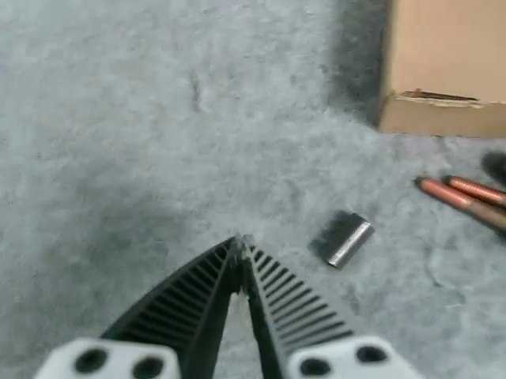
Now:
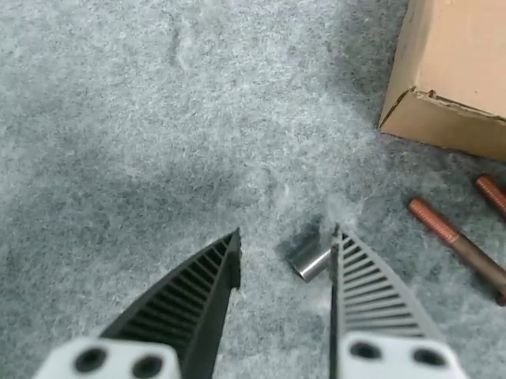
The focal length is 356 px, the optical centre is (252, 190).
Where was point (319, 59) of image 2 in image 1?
[318, 81]
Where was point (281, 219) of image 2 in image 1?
[306, 221]
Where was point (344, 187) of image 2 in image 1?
[357, 183]
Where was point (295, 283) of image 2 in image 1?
[330, 273]
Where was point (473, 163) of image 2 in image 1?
[472, 142]
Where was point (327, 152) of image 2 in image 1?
[338, 156]
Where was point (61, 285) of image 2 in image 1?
hidden
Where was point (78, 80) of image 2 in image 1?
[123, 140]
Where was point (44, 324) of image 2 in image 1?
hidden
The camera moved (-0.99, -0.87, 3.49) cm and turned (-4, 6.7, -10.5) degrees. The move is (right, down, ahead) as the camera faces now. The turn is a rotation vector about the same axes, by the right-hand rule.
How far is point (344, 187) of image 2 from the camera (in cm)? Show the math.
In image 1: (357, 183)
Lens distortion: small
Corrected for the turn = (357, 183) rotated by (4, -6.7, 10.5) degrees = (315, 174)
Parallax in x = 315 - 344 = -29 px
Pixels from centre = 315 - 252 = 63 px
Depth = (focal length * move right - pixels from centre * move ahead) / parallax = (356 * (-0.99) - 63 * 3.49) / (-29) = (-352.44 - 219.87) / (-29) = -572.31 / (-29) = 19.7 cm
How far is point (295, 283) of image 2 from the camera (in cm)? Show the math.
In image 1: (330, 273)
Lens distortion: small
Corrected for the turn = (330, 273) rotated by (4, -6.7, 10.5) degrees = (273, 255)
Parallax in y = 255 - 283 = -28 px
Pixels from centre = 255 - 190 = 65 px
Depth = (focal length * move down - pixels from centre * move ahead) / parallax = (356 * (-0.87) - 65 * 3.49) / (-28) = (-309.72 - 226.85) / (-28) = -536.57 / (-28) = 19.2 cm
